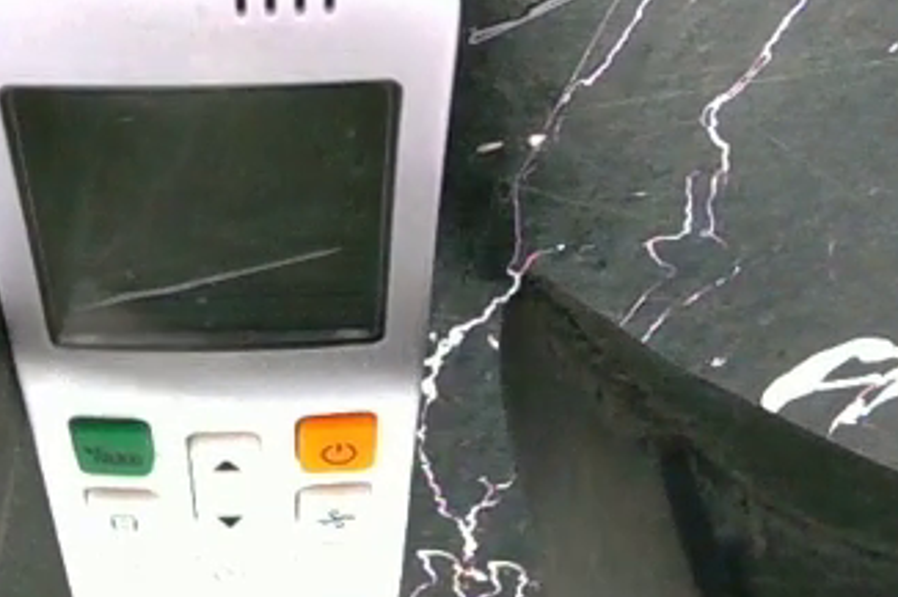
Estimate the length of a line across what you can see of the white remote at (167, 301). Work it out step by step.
Real span ≈ 4.5 cm
Edges: (4, 301), (425, 301)
Span in the image = 425 - 4 = 421 px
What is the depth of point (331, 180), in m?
0.116
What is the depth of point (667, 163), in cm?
14.3
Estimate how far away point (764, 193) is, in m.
0.147
